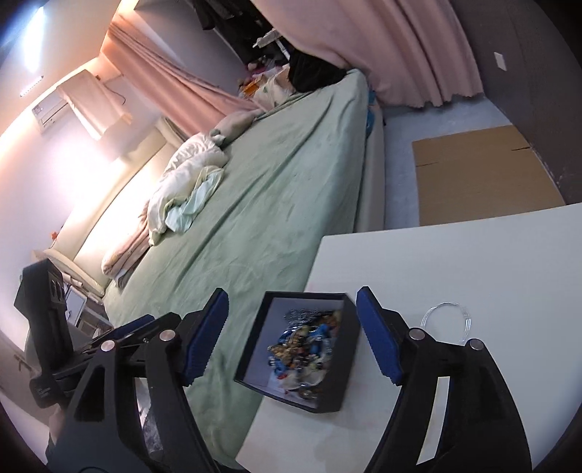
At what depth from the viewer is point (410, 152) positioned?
41.29 inches

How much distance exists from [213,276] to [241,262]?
0.289ft

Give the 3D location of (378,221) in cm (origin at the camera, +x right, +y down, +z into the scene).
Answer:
(28.3, -3.9, 69.2)

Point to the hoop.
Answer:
(447, 320)

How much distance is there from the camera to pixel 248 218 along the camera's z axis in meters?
0.562

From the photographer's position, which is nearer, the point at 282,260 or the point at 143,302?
the point at 282,260

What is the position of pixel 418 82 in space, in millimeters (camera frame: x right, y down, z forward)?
(824, -982, 1037)

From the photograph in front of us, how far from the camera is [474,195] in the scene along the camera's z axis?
66.3 centimetres

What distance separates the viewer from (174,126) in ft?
6.825

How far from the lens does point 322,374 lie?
19.1cm

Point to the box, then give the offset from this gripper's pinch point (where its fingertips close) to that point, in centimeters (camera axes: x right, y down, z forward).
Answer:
(345, 364), offset (5.3, 9.4, 6.1)

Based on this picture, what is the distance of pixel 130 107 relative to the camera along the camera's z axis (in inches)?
68.58

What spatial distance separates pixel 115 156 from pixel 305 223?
2.259m

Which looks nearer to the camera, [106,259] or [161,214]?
[161,214]

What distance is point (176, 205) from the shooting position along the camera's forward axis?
0.955 m

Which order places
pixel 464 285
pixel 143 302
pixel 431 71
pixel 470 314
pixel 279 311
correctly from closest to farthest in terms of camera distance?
1. pixel 470 314
2. pixel 464 285
3. pixel 279 311
4. pixel 143 302
5. pixel 431 71

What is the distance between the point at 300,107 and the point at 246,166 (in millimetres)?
506

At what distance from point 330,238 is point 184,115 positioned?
89.48 inches

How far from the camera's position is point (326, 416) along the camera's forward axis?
177mm

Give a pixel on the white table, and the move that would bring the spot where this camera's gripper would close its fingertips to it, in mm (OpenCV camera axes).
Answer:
(454,262), offset (186, -3, 76)
